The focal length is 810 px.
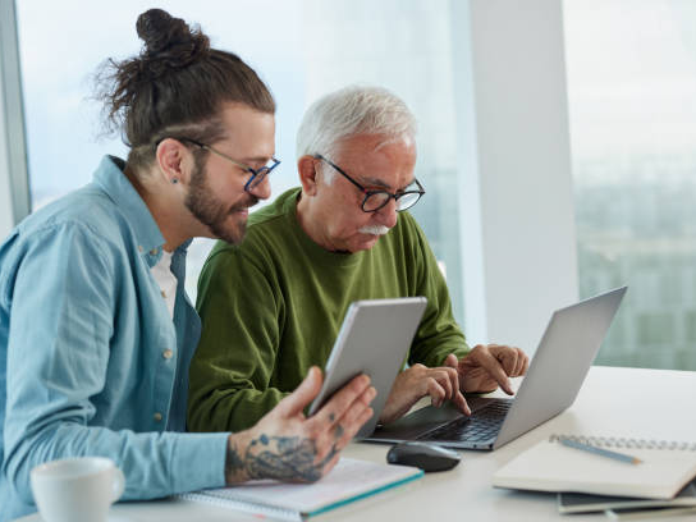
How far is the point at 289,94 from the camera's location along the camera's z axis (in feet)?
12.2

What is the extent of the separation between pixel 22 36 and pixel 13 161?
22.2 inches

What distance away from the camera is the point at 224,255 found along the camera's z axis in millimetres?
1720

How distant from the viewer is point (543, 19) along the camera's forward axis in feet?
11.4

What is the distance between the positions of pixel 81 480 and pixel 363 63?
10.6 ft

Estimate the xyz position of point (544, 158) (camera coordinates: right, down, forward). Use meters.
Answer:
(0.84, -0.44, 3.48)

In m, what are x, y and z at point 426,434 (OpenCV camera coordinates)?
(0.14, 0.30, 1.42)

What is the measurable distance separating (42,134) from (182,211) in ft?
8.18

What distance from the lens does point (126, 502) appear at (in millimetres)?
1118

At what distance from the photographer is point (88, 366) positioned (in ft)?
3.81

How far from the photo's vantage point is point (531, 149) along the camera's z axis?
347cm

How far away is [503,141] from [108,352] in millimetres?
2549

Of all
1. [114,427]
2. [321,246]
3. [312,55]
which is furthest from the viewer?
[312,55]

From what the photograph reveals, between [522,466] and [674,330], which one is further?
[674,330]

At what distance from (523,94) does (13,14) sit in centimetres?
227

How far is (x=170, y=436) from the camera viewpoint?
1114mm

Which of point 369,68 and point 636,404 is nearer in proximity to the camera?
point 636,404

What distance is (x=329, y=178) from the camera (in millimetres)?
1863

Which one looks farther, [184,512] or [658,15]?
[658,15]

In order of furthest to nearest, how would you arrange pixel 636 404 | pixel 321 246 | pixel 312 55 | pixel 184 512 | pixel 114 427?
pixel 312 55, pixel 321 246, pixel 636 404, pixel 114 427, pixel 184 512

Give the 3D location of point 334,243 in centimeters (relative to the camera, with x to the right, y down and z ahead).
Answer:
(-3, -4, 190)

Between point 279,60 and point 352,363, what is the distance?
279cm

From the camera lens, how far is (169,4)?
361 centimetres
